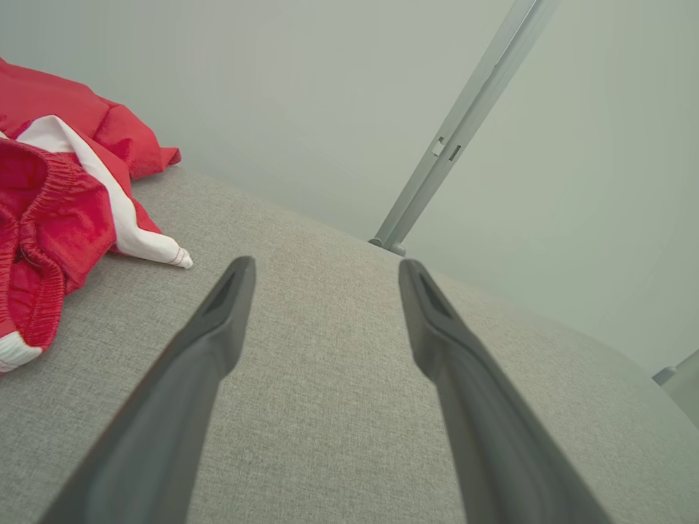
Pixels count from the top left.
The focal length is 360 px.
Euclidean distance the surface at (x=609, y=70) to the surface at (x=167, y=78) (metres):
0.837
the surface at (x=545, y=114) distance from viewpoint (metres):
0.723
the surface at (x=167, y=78) camera depth (metres):
0.634
the surface at (x=609, y=70) depth estimate (metres):
0.684
range to the surface at (x=522, y=51) (metres):
0.659
